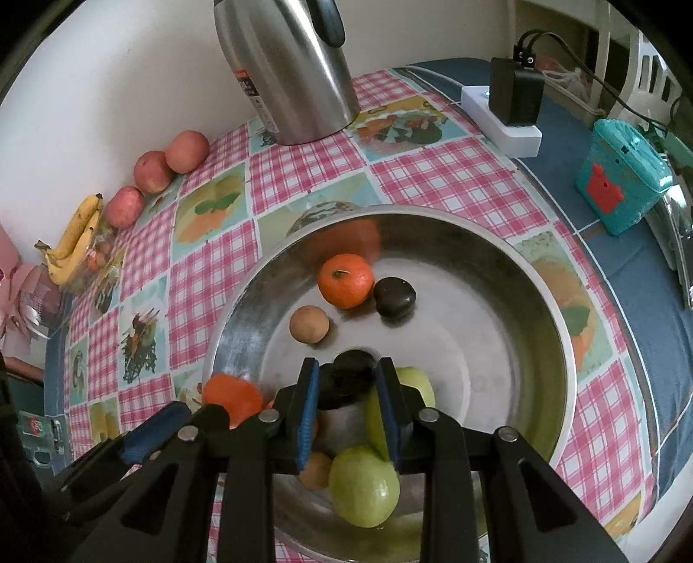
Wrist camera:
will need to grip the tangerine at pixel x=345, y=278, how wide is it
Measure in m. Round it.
It measures about 0.04 m.

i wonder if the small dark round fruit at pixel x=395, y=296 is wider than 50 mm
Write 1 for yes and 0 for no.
0

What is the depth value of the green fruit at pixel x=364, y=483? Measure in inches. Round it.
Approximately 4 in.

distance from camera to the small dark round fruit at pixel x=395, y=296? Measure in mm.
It's roughly 160 mm from the lens.

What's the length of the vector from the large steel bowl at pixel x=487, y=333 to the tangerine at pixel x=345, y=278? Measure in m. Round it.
It comes to 0.10 m.

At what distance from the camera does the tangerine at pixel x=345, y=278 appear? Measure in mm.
162 mm from the camera.

